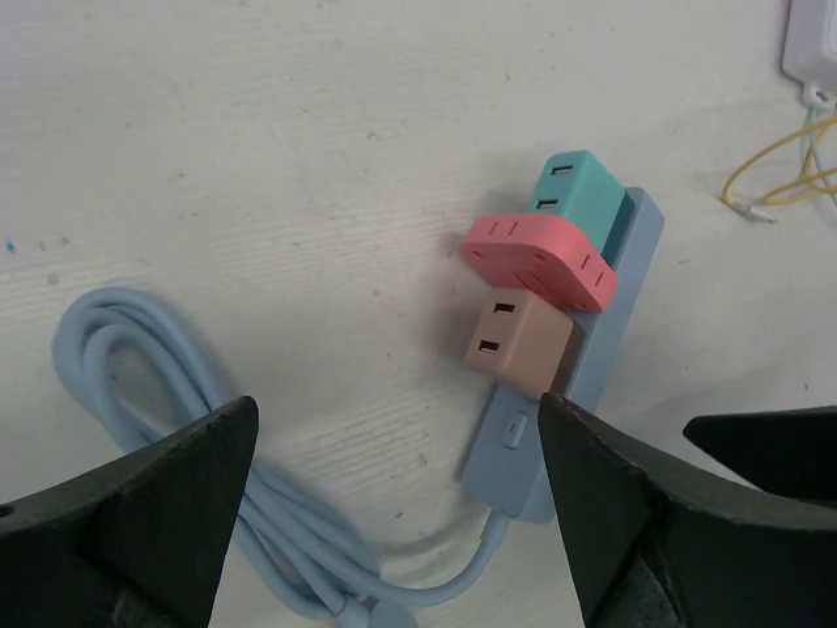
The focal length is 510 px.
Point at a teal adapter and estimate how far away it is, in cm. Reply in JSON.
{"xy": [577, 190], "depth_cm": 22.1}
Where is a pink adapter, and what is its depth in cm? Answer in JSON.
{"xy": [542, 254], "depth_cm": 20.8}
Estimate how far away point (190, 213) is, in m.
0.220
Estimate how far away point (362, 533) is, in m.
0.246
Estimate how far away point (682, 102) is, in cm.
31.8
